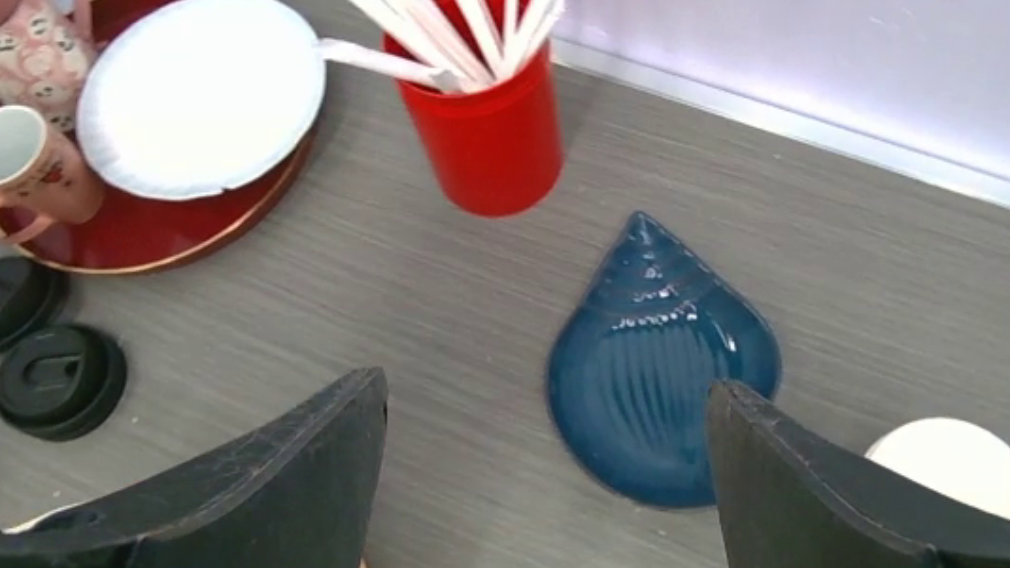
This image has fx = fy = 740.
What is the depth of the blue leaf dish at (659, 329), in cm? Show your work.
Real size ≈ 16.5 cm
Opposite edges: (601, 480), (718, 280)
Size in the image = √((718 − 601)² + (480 − 280)²) = 232 px
Distance from the camera = focal length × real size / size in the image = 740 × 16.5 / 232 = 52.6 cm
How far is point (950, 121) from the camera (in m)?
0.568
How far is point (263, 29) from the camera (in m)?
0.635
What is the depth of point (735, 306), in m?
0.522
